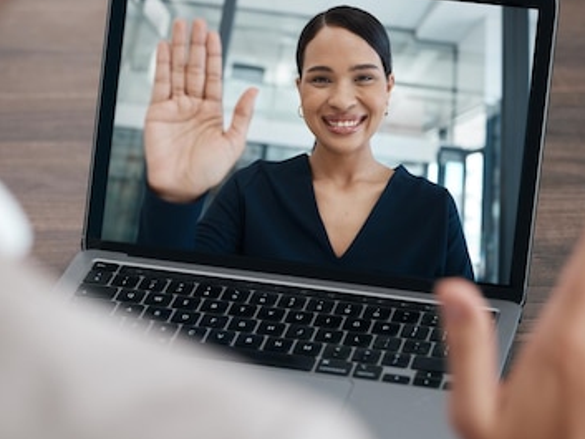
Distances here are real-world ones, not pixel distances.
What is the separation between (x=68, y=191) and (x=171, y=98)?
202mm

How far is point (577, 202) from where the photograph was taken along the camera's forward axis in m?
1.38

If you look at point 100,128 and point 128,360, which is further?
point 100,128

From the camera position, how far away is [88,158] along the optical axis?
144 cm

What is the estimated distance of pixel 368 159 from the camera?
117cm

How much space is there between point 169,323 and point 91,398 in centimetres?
70

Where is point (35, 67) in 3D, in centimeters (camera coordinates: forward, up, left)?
(164, 15, 26)

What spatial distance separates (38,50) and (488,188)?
672 millimetres

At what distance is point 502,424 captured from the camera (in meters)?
0.69

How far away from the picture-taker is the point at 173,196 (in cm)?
120

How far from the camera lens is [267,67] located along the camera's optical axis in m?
1.19

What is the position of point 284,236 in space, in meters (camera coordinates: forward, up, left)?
(1.20, -0.01, 0.01)

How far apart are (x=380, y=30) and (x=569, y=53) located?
54 cm

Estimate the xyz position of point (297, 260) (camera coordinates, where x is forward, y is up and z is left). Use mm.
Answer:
(1190, -30, -4)

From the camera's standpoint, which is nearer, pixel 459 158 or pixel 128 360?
pixel 128 360

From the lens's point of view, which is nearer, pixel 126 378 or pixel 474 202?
pixel 126 378

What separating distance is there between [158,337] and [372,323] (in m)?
0.15

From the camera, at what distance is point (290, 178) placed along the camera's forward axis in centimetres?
118

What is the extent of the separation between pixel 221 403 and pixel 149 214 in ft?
2.56

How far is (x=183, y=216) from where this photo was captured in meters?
1.20

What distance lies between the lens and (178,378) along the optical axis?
1.47ft
